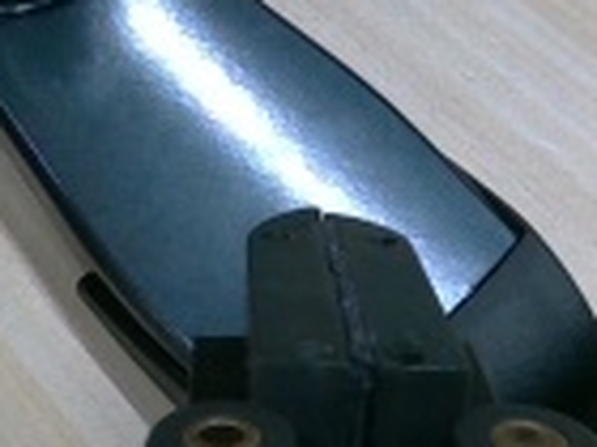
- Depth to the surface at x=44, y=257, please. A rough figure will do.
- Around 5 inches
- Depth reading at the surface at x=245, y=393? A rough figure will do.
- Around 3 inches
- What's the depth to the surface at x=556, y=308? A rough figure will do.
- Around 4 inches
